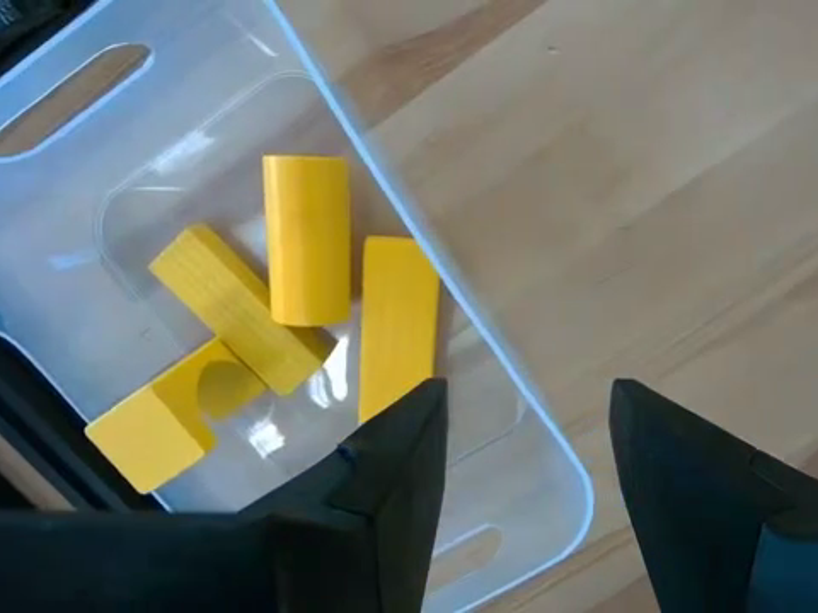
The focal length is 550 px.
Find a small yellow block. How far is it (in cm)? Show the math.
Pixel: (399, 334)
Edge pixels: (362, 328), (436, 331)
Size in pixels = √((436 - 362)² + (331 - 328)²) = 74 px
True size ≈ 2.9 cm
Depth = focal length × true size / size in pixels = 550 × 2.9 / 74 = 21.6 cm
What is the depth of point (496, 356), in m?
0.242
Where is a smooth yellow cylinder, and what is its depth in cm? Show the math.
Pixel: (307, 206)
Edge pixels: (305, 157), (312, 326)
Size in pixels = √((312 - 305)² + (326 - 157)²) = 169 px
True size ≈ 6.0 cm
Depth = focal length × true size / size in pixels = 550 × 6.0 / 169 = 19.5 cm
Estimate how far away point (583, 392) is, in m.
0.247
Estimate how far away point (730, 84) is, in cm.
21.5
